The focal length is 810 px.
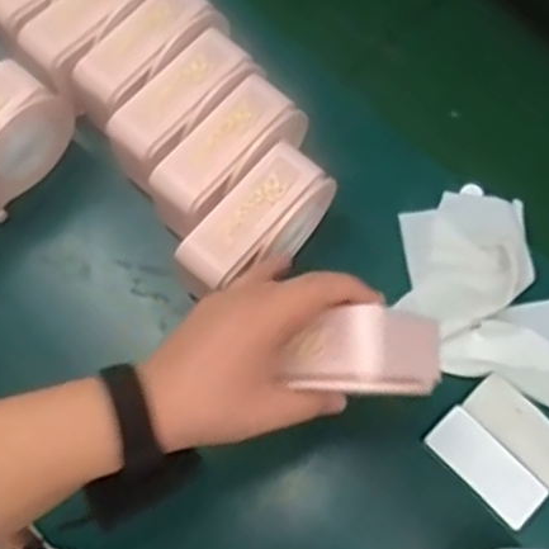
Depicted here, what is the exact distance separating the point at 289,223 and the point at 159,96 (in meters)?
0.146

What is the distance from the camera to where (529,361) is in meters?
0.641

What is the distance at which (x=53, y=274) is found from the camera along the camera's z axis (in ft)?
2.204

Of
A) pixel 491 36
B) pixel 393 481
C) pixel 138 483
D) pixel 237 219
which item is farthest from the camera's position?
pixel 491 36

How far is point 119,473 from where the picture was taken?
1.508 feet

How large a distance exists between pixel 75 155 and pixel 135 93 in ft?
0.349

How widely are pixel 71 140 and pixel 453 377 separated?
1.238 feet

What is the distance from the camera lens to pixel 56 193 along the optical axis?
27.40 inches

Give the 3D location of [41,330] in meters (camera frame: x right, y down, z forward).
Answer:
(-0.190, 0.045, 0.658)

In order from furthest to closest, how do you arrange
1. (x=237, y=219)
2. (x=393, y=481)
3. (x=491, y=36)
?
(x=491, y=36) > (x=393, y=481) > (x=237, y=219)

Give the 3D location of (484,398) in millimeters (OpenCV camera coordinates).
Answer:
(162, 96, 626)

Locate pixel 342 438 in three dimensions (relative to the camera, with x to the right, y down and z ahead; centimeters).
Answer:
(5.6, 13.4, 66.6)

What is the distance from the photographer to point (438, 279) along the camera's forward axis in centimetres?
66.2

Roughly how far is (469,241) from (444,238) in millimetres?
21

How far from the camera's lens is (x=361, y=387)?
475 mm

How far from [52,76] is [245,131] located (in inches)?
6.45

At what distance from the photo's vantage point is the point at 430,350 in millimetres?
509

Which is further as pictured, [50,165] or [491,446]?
[50,165]

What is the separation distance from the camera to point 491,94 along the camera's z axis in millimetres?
736

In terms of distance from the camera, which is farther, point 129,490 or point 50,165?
point 50,165

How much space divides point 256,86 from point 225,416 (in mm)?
280

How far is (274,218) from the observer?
0.589m

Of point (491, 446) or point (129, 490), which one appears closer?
point (129, 490)
